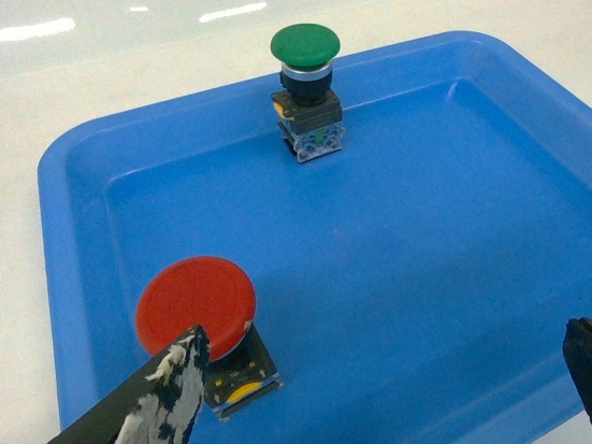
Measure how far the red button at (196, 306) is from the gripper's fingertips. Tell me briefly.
approx 0.070 metres
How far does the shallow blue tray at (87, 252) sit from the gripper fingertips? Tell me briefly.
Estimated at 0.177 metres.
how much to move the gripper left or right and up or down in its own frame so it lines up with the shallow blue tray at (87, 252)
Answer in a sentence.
Shift 0.136 metres to the left and 0.043 metres down.
